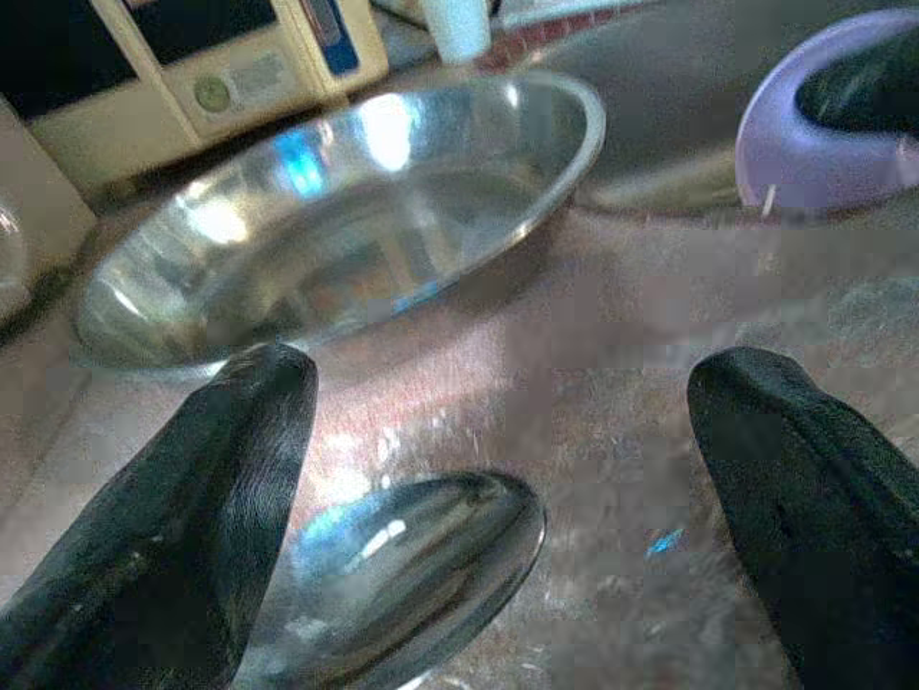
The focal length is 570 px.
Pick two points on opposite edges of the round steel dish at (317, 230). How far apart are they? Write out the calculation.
Physical size ~ 16.9 cm
Opposite edges: (75, 326), (603, 119)
Size in pixels = sqrt((603 - 75)**2 + (326 - 119)**2) = 567 px
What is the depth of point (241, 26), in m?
0.313
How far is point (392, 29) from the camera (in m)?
0.458
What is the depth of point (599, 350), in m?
0.147
